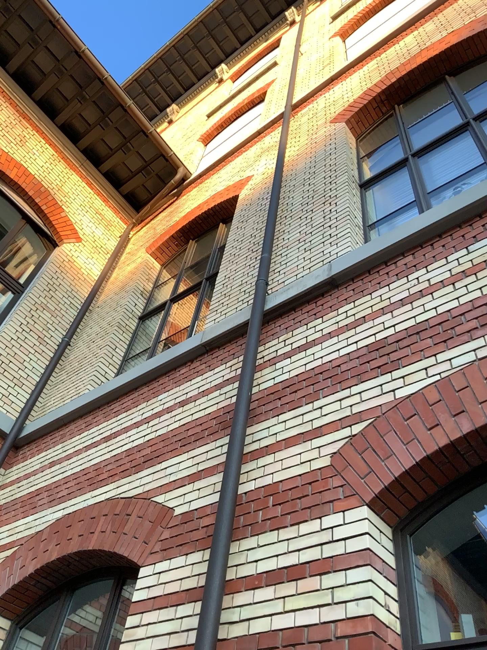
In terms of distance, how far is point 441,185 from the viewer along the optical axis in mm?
4840

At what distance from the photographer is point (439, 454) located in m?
2.54

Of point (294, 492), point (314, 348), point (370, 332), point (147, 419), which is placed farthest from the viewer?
point (147, 419)

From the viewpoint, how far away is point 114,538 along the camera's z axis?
12.1 ft

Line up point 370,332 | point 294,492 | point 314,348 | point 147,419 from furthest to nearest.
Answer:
point 147,419
point 314,348
point 370,332
point 294,492

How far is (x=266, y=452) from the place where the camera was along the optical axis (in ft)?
10.6

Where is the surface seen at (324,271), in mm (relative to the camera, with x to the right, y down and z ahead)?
(619, -355, 4062)

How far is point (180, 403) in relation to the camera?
4309 mm

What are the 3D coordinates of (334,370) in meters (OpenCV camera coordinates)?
(0.57, 0.32, 3.36)

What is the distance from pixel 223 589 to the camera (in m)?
2.63

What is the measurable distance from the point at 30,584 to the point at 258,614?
2.42 metres

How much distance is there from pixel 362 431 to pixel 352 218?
2406mm

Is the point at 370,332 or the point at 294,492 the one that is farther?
the point at 370,332

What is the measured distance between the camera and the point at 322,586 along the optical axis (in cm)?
239

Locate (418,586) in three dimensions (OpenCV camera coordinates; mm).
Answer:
(897, 1363, 2746)

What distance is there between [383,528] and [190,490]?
139 centimetres

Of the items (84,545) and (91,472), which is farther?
(91,472)

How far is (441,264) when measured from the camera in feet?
11.1

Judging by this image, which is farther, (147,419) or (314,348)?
(147,419)

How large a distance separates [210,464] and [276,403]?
1.94 feet

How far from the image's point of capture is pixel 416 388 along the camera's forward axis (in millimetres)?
2834

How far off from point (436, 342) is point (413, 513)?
35.7 inches

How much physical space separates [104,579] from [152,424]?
1.20m
